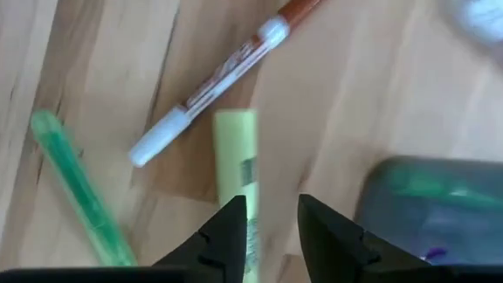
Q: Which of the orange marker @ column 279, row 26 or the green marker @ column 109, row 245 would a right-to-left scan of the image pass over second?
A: the green marker
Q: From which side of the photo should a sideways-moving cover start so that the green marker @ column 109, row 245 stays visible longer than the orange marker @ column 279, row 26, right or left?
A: right
